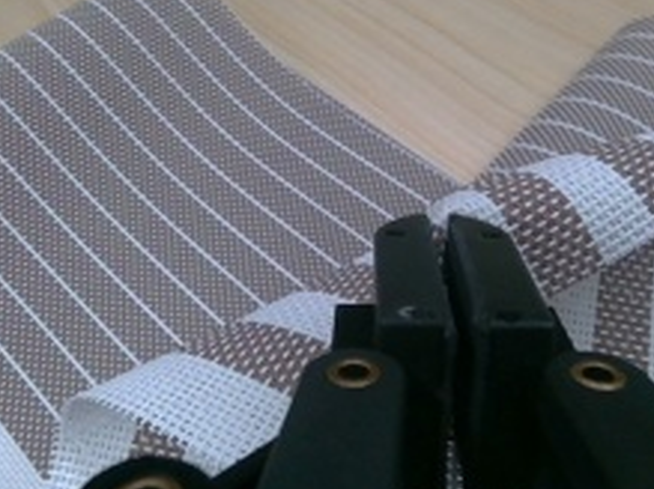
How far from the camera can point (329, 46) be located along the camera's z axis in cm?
27.9

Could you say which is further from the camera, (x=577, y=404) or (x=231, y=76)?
(x=231, y=76)

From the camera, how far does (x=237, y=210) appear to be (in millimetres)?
228

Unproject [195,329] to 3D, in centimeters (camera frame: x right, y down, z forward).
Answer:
(-4.0, 2.6, 20.4)

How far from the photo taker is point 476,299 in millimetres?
78

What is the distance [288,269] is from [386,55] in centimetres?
11.3

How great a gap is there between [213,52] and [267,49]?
33 millimetres

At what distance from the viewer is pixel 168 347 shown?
20.2cm

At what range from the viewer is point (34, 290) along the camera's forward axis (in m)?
0.217

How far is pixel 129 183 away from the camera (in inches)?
9.28

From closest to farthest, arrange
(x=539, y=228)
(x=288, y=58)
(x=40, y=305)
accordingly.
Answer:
(x=539, y=228), (x=40, y=305), (x=288, y=58)

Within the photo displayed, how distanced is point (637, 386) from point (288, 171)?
181 mm

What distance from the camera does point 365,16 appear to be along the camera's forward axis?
0.288m

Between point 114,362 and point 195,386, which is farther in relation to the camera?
point 114,362

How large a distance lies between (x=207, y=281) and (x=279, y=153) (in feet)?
0.187

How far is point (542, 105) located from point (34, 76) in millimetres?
189

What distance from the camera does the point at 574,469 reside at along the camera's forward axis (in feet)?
0.196

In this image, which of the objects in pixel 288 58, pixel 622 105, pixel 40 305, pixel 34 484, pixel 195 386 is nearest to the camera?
pixel 195 386

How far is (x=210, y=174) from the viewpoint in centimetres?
23.7

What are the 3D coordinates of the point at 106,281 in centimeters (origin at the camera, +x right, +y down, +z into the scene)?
(-7.1, 1.2, 21.7)

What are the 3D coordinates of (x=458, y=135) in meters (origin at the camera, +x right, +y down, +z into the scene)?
(0.050, -0.041, 0.242)

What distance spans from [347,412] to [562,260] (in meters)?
0.071

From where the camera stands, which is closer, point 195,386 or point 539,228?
point 195,386
